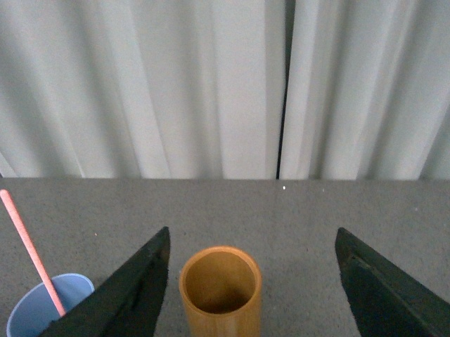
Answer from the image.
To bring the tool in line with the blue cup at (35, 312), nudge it left.
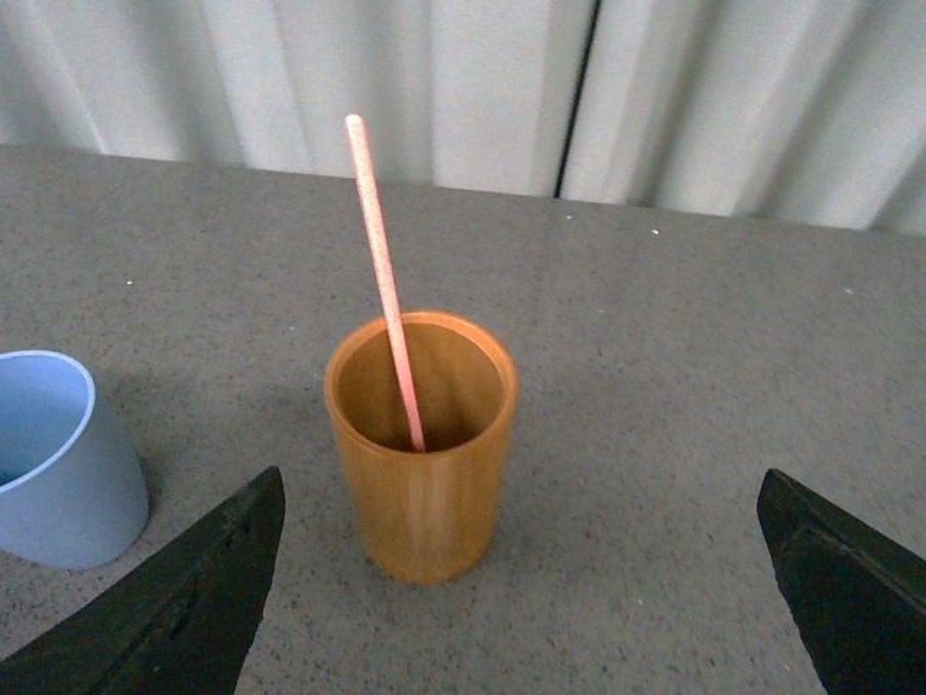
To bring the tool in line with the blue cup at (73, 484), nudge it left.
